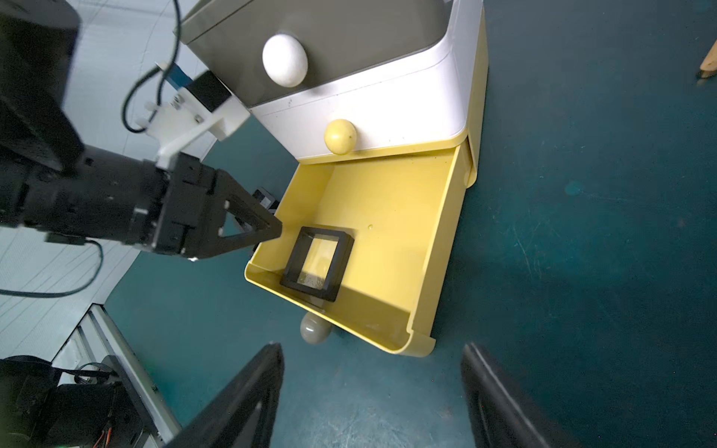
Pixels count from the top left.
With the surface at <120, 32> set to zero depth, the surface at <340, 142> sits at -297mm.
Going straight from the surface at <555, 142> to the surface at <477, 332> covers 191mm.
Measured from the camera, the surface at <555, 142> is 250mm away.
